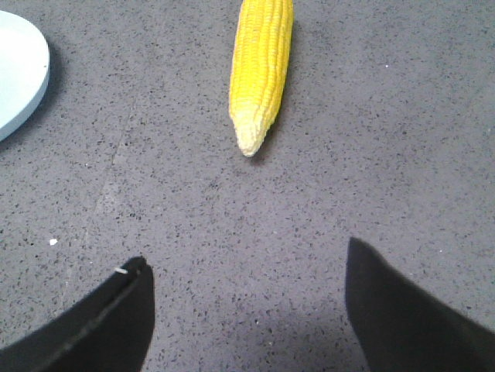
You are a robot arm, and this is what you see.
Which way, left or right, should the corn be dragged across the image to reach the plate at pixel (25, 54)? left
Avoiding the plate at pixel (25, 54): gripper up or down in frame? down
